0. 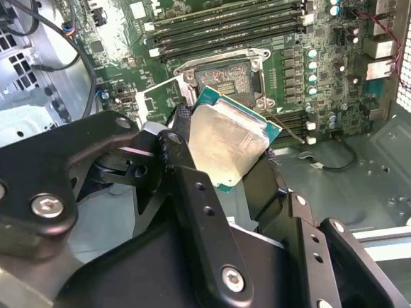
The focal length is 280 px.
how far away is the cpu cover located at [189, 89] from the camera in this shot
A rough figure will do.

31 centimeters

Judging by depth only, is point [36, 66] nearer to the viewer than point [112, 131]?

no

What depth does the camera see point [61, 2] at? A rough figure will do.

27 centimeters

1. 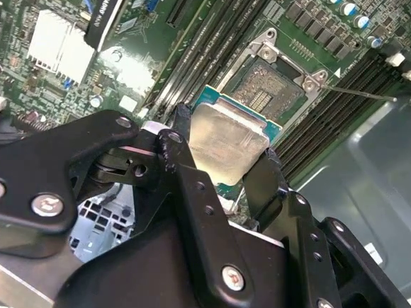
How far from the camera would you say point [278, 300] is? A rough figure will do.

7 centimeters

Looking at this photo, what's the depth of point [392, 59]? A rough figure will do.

21 centimeters

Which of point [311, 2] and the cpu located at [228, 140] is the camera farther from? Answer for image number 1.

point [311, 2]

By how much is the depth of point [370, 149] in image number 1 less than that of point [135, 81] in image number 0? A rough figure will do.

7 centimeters

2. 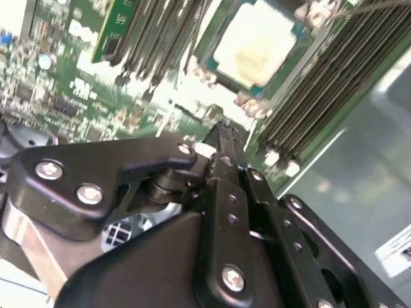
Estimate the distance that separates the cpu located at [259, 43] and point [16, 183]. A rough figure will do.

16 centimeters

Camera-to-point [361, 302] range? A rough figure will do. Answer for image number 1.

9 centimeters

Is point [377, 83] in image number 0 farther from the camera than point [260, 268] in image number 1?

yes

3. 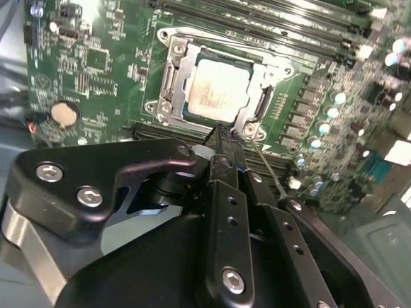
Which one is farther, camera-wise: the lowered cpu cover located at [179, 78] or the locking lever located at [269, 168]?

the locking lever

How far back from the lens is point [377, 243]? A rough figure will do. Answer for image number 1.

19 centimeters

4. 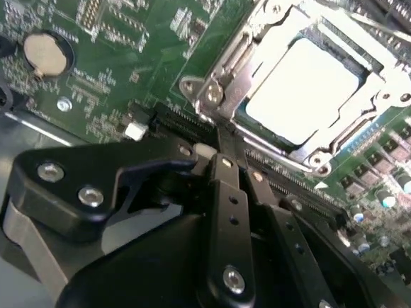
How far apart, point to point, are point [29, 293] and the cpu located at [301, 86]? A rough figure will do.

27 centimeters

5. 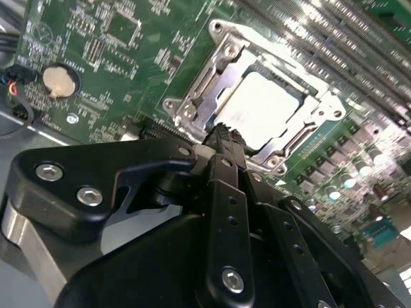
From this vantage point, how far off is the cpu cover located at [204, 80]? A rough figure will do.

17 centimeters

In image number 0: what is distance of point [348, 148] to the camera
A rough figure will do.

32 centimeters

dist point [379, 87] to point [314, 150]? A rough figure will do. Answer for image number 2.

6 centimeters

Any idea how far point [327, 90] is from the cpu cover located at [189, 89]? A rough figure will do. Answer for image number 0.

15 centimeters

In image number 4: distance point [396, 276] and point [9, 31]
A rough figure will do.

29 centimeters

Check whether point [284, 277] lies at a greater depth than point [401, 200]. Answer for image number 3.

no

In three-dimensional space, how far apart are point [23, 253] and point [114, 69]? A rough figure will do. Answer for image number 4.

10 centimeters

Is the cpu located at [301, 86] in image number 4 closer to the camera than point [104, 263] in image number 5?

no

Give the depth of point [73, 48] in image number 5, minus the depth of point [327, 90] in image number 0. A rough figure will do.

-14 centimeters

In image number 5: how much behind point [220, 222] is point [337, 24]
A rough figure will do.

7 centimeters

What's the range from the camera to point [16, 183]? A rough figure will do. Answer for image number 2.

6 centimeters

